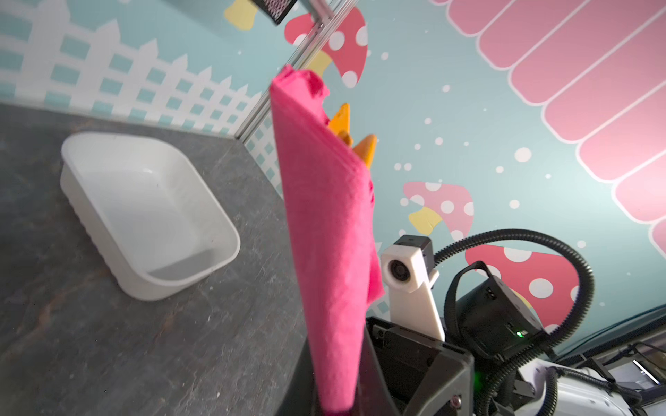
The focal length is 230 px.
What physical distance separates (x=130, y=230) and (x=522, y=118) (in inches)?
31.15

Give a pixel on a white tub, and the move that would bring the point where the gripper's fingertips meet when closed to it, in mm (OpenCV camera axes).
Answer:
(144, 216), offset (-312, -28, 282)

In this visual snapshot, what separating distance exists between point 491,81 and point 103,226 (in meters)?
0.755

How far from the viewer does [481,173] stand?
578 mm

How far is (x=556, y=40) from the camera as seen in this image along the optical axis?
1.643 ft

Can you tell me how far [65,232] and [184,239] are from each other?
0.452ft

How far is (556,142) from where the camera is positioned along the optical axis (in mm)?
521

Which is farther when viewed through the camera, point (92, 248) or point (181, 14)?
point (181, 14)

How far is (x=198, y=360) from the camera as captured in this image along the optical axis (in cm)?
31.6

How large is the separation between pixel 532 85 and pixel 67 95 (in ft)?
3.018

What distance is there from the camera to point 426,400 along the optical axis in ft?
0.471

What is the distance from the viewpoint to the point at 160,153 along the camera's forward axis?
16.31 inches

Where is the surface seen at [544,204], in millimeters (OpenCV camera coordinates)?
(481, 8, 542)

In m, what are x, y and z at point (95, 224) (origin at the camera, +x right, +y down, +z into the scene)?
(-0.296, 0.026, 0.284)

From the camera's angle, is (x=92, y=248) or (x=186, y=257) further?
(x=186, y=257)

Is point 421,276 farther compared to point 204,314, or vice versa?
point 204,314

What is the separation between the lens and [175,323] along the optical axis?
1.053 ft

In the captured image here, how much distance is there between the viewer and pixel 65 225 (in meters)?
0.297

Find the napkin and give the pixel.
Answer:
(324,234)
